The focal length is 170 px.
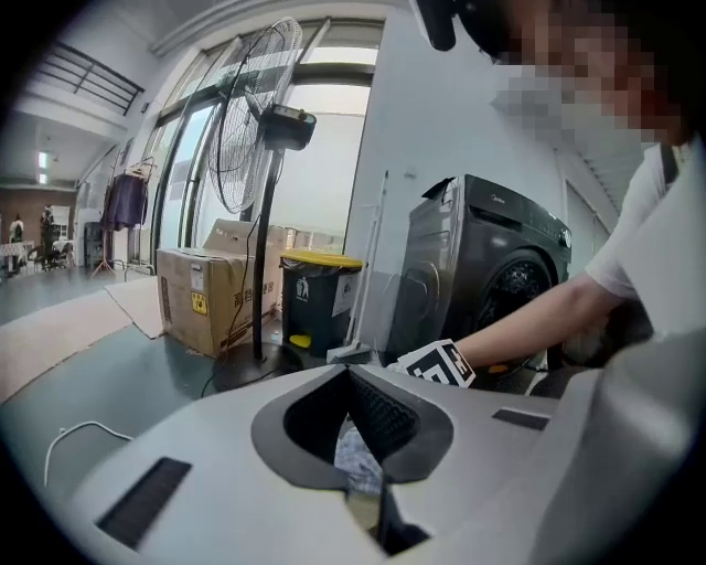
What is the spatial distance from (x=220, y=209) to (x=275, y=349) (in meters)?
1.564

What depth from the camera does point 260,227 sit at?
55.0 centimetres

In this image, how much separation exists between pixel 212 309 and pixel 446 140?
5.961 feet

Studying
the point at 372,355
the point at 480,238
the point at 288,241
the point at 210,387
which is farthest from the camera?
the point at 288,241

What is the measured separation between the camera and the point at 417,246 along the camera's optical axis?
0.660 m

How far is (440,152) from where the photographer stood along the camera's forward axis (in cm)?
95.5

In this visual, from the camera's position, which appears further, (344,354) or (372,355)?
(372,355)

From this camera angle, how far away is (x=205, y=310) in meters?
0.579

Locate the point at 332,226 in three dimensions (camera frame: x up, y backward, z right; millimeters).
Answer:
(485, -1345, -149)

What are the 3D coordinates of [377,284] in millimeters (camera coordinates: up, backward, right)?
(4, -903, 149)

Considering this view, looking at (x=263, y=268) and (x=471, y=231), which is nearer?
(x=471, y=231)

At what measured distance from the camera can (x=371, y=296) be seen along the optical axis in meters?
0.915

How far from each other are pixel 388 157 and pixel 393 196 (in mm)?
302

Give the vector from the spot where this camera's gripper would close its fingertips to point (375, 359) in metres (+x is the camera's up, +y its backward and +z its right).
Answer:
(-0.342, -0.731, 0.126)

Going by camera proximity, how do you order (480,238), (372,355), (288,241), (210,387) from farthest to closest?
(288,241), (372,355), (210,387), (480,238)

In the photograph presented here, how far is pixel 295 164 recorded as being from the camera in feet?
4.217

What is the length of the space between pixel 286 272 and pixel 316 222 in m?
0.686

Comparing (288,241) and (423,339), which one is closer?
(423,339)

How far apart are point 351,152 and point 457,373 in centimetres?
166.0

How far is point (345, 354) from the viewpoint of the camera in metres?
0.750

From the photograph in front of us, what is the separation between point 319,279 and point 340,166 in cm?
111.8

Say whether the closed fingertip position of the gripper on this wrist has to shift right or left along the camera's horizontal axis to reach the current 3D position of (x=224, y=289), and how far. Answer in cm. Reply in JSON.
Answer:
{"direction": "left", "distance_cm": 57.5}

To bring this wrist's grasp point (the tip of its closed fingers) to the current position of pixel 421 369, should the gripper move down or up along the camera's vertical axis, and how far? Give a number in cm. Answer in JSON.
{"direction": "down", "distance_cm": 5.1}

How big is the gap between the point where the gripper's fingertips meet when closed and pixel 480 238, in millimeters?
433

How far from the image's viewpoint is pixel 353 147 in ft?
4.028

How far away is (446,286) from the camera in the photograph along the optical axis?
40.8 centimetres

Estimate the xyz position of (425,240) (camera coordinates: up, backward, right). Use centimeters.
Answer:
(16.8, -58.3, 27.9)
